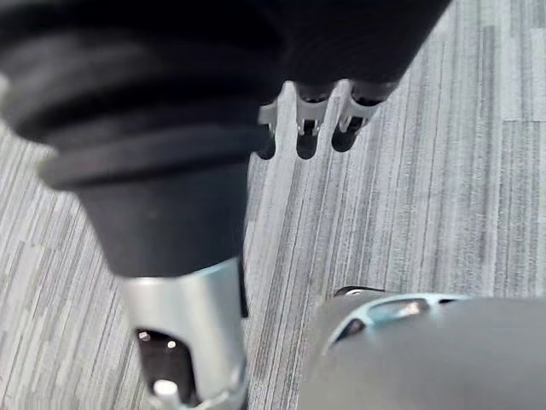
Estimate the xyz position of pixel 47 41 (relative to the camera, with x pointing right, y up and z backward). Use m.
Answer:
(-0.031, 0.025, -0.036)

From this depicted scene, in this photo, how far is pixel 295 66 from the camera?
70mm

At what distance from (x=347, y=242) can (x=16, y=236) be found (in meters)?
1.315

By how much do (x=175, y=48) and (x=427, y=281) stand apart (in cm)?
54.0

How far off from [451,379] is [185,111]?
12.0cm

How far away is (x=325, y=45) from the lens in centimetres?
6.5

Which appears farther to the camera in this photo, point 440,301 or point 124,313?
point 124,313

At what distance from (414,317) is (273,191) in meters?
0.520

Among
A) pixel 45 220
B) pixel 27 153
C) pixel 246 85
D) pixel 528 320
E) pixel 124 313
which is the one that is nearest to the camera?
pixel 246 85

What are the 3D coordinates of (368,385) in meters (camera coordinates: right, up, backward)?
(0.042, -0.069, -0.103)

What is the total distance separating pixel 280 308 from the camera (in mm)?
551

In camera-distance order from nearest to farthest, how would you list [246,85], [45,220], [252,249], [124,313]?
1. [246,85]
2. [252,249]
3. [124,313]
4. [45,220]

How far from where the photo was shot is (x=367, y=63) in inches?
3.17

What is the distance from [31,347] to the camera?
0.839m

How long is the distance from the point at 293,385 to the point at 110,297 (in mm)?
578

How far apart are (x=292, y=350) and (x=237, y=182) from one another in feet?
1.785

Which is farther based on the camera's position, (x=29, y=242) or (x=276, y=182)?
(x=29, y=242)

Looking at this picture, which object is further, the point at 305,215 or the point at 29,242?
the point at 29,242

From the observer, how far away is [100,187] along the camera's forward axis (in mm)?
45

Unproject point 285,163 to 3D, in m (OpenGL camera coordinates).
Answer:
(0.049, 0.128, -0.643)

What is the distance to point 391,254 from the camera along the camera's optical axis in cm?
49.5

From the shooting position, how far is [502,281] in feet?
1.377

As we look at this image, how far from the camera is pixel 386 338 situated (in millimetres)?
124
